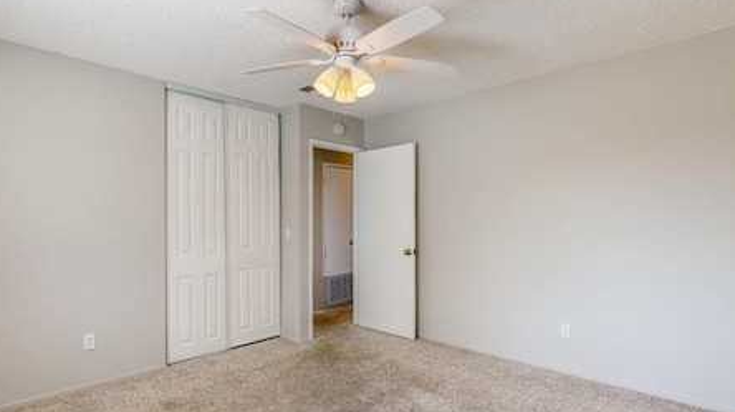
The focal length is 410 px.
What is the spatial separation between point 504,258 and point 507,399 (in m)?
1.24

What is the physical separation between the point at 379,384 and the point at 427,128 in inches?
98.3

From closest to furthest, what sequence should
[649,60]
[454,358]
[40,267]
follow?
[40,267]
[649,60]
[454,358]

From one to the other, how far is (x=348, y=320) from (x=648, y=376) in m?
2.86

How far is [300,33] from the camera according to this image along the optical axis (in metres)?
1.96

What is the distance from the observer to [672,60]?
2.95m

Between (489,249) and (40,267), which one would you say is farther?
(489,249)

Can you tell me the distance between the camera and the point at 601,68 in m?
3.22

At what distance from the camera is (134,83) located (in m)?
3.09

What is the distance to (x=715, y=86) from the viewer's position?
2.81 m

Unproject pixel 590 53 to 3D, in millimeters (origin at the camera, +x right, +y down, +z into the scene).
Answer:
(1554, -1070, 3094)

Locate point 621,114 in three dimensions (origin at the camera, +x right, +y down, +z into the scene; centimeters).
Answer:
(181, -65, 314)

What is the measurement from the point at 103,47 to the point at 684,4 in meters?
3.50

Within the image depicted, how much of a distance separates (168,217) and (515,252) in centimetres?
298

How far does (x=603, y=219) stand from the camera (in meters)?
3.20

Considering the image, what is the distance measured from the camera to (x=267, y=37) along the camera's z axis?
2.58m

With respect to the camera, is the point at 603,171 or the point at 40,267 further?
the point at 603,171

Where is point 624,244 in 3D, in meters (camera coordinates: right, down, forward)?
(1.83, 0.28, 3.10)

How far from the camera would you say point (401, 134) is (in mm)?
4436

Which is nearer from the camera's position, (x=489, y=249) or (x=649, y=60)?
(x=649, y=60)

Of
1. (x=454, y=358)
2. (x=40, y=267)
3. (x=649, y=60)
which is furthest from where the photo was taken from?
(x=454, y=358)

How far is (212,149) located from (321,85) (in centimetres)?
176

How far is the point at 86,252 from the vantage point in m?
2.76
